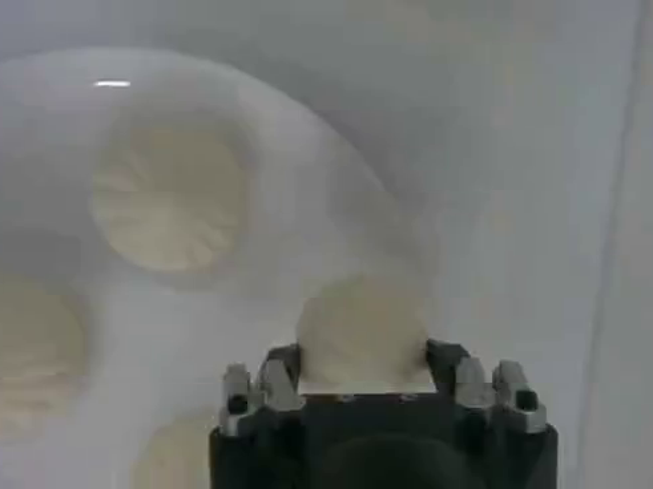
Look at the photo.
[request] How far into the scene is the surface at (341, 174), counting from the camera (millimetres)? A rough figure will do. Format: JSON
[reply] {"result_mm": 262}
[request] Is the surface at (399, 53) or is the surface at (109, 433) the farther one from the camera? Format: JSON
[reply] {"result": "surface at (399, 53)"}
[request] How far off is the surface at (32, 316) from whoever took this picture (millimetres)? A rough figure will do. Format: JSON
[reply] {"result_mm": 226}
